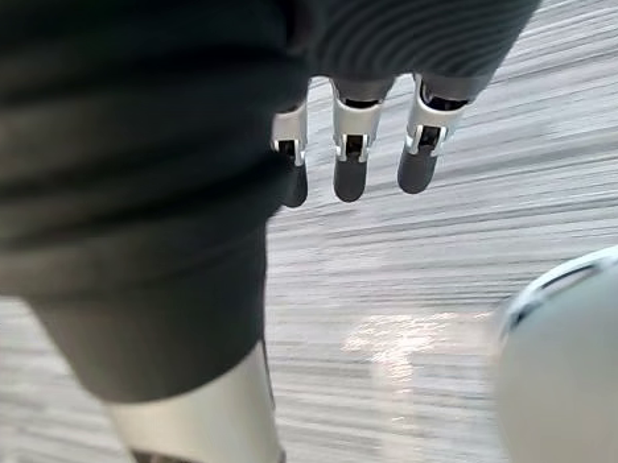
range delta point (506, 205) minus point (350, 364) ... -10.5 cm
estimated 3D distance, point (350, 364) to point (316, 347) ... 6.5 cm
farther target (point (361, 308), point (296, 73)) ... Point (361, 308)
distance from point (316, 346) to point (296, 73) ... 63.4 cm
